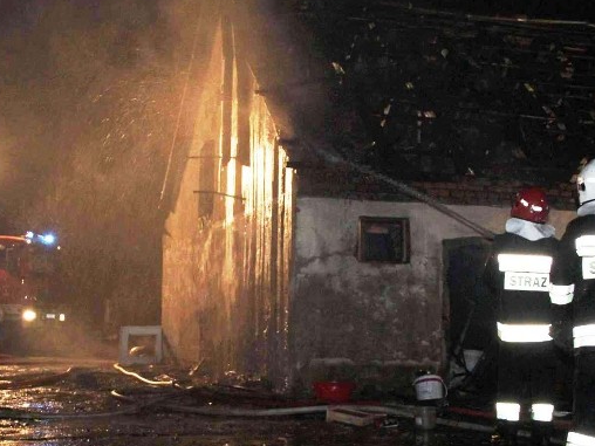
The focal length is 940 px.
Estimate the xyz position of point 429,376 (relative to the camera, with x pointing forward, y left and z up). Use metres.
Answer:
(9.54, -1.34, -1.56)

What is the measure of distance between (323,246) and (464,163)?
2105 mm

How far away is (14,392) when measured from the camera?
488 inches

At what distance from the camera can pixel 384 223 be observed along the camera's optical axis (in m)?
11.7

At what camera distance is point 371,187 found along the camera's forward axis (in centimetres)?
1161

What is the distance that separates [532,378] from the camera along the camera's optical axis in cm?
728

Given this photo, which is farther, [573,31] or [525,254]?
[573,31]

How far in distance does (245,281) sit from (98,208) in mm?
18153

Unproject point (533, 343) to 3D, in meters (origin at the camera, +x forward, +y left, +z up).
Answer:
(7.28, -1.82, -0.93)

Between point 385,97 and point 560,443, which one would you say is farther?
point 385,97

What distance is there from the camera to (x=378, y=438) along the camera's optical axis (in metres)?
8.14

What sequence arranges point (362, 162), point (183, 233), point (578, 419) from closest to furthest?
point (578, 419) → point (362, 162) → point (183, 233)

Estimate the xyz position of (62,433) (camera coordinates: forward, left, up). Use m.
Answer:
(8.22, 2.07, -1.86)

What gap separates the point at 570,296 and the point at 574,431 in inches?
33.5

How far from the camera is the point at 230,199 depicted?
15196 mm

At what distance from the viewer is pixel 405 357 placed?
11503mm

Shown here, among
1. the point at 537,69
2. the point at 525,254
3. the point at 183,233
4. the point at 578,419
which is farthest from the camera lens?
the point at 183,233

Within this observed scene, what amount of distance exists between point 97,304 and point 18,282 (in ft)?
34.9

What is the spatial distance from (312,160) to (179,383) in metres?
4.20

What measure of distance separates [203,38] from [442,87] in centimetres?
570

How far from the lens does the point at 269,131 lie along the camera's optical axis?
1244cm

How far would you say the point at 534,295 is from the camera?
7.35m
